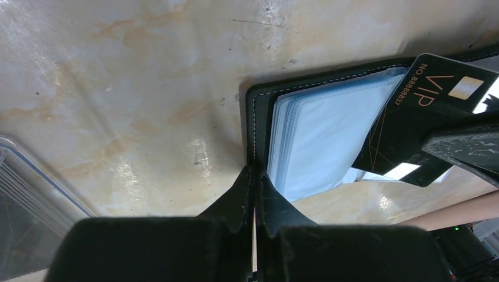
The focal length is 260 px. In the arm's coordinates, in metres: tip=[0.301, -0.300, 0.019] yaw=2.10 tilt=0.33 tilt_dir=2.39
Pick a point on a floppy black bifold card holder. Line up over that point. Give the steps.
Floppy black bifold card holder: pixel (262, 94)
Where the gripper would land: (251, 167)
Offset right in the picture ≈ 0.003 m
Offset up in the picture ≈ 0.056 m
Picture right, in the arm's axes = (cos(yaw), sin(yaw)) = (cos(2.10), sin(2.10)) = (-0.505, 0.863)
Picture up, in the arm's axes = (-sin(yaw), cos(yaw)) = (-0.863, -0.505)
Move = offset right × picture right + offset up × picture up = 0.003 × (-0.505, 0.863) + 0.056 × (-0.863, -0.505) = (-0.050, -0.026) m
Target = tip + move = (0.301, -0.300) + (-0.050, -0.026) = (0.251, -0.326) m
Length of the move = √((-0.050)² + (-0.026)²) = 0.056 m
Lined up already (within 0.02 m)? 0.056 ≥ 0.02, so no
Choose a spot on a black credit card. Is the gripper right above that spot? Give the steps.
Black credit card: pixel (448, 90)
Where the gripper would land: (251, 167)
Offset right in the picture ≈ 0.093 m
Offset up in the picture ≈ 0.051 m
Picture right, in the arm's axes = (cos(yaw), sin(yaw)) = (cos(2.10), sin(2.10)) = (-0.505, 0.863)
Picture up, in the arm's axes = (-sin(yaw), cos(yaw)) = (-0.863, -0.505)
Move = offset right × picture right + offset up × picture up = 0.093 × (-0.505, 0.863) + 0.051 × (-0.863, -0.505) = (-0.091, 0.055) m
Target = tip + move = (0.301, -0.300) + (-0.091, 0.055) = (0.210, -0.245) m
Length of the move = √((-0.091)² + 0.055²) = 0.106 m
Lined up (within 0.02 m)? 0.106 ≥ 0.02, so no
